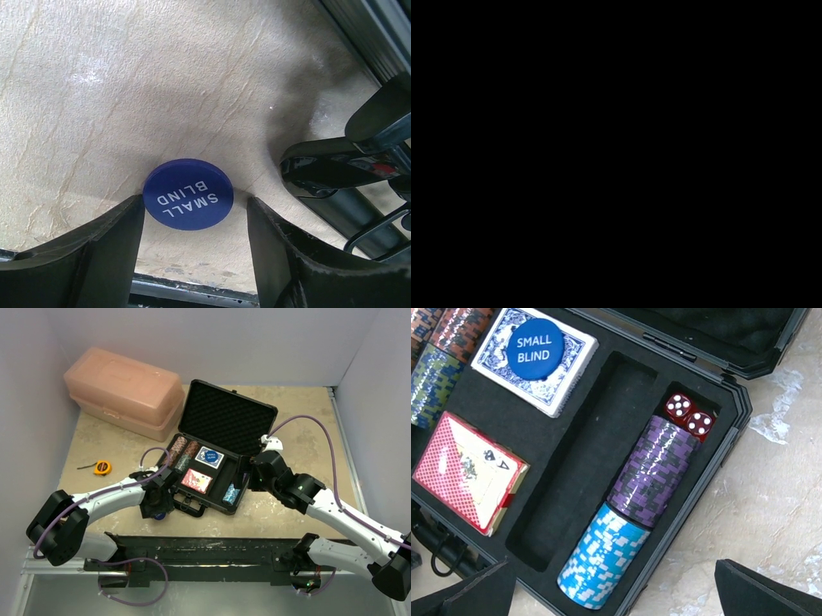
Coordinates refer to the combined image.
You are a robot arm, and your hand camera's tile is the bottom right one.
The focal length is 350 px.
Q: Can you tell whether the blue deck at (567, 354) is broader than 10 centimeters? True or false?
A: false
